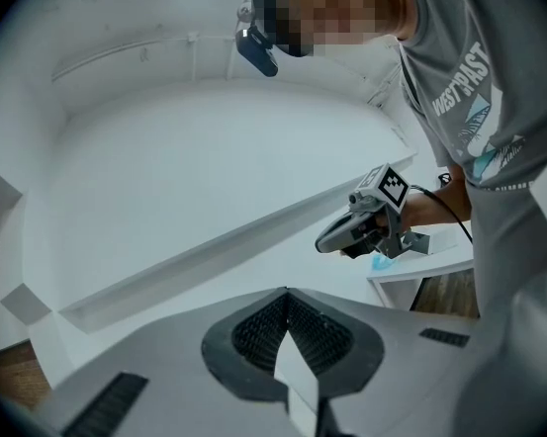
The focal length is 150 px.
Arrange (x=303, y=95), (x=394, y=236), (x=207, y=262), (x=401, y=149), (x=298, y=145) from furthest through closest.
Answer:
1. (x=401, y=149)
2. (x=303, y=95)
3. (x=298, y=145)
4. (x=207, y=262)
5. (x=394, y=236)

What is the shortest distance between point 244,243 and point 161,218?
0.439 metres

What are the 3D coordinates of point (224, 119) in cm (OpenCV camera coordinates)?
(-34.1, -65.6, 86.4)

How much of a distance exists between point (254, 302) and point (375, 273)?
110.4cm

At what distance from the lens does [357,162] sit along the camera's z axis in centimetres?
115.2

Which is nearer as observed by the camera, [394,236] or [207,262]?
[394,236]

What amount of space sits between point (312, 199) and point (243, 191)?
424 millimetres

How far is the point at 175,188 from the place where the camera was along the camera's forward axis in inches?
26.09

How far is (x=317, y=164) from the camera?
0.972 meters

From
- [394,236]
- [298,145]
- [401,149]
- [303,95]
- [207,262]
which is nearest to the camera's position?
[394,236]

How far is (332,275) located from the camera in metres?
0.923

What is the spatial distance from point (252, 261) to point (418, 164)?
3341 millimetres

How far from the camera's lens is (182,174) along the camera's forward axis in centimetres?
68.9

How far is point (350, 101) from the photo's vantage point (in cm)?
170.4

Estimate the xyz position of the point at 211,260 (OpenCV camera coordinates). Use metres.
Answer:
(-0.333, 0.224, 0.761)

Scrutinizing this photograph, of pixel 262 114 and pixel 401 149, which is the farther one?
pixel 401 149

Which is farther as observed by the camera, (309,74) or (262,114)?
(309,74)

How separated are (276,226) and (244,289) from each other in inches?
15.80

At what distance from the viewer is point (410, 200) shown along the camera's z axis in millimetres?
212

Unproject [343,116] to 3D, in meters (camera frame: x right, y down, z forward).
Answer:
(0.796, -1.193, 1.400)

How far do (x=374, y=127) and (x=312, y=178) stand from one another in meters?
1.719

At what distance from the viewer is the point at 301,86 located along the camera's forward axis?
1371mm

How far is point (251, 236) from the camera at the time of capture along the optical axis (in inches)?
33.74
